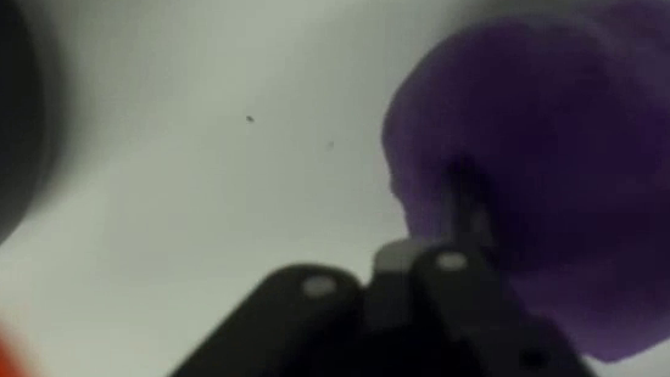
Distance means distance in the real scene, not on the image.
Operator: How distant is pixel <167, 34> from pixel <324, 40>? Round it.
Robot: Roughly 4cm
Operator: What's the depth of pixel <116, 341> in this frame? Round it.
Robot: Roughly 26cm
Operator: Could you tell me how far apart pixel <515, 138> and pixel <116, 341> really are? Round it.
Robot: Roughly 15cm
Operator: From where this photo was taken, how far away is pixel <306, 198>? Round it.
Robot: Roughly 23cm
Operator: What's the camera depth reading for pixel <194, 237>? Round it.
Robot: Roughly 24cm
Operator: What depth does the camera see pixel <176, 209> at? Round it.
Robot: Roughly 24cm
